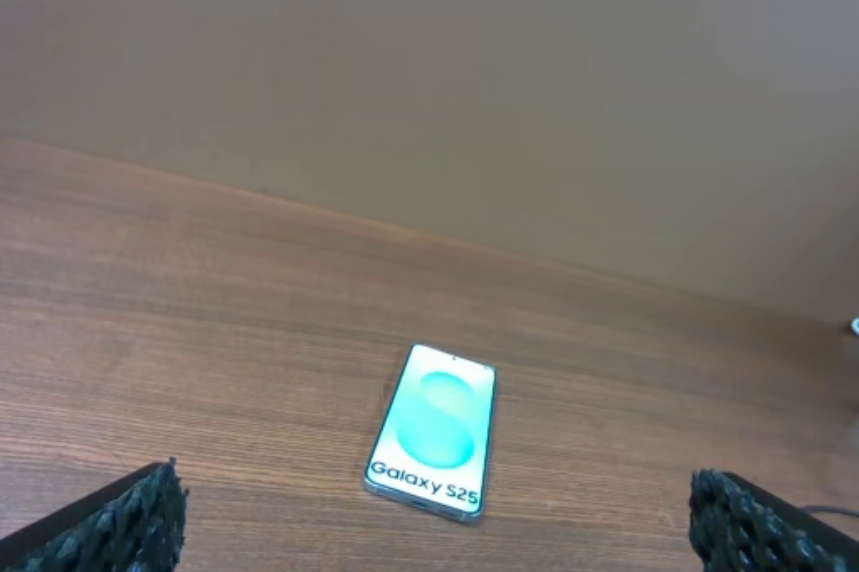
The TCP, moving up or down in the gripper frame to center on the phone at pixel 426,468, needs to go 16 cm down.
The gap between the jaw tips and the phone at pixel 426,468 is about 23 cm.
